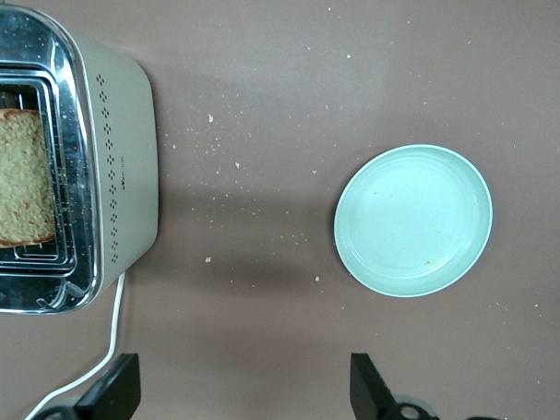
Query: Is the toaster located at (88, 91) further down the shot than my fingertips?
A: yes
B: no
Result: B
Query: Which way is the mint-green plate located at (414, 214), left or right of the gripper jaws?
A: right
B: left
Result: A
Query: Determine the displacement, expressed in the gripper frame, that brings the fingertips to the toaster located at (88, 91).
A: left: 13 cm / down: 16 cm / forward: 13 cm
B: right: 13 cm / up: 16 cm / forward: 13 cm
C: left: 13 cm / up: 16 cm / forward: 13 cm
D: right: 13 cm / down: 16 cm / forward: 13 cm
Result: C
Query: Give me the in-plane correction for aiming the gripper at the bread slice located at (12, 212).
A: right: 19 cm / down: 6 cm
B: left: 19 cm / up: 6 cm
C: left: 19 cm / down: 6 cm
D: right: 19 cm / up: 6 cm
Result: B
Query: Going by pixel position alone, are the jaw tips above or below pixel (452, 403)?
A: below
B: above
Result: B
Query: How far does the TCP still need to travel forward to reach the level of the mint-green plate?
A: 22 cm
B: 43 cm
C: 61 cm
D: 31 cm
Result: D
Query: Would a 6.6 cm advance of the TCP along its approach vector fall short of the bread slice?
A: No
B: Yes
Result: B
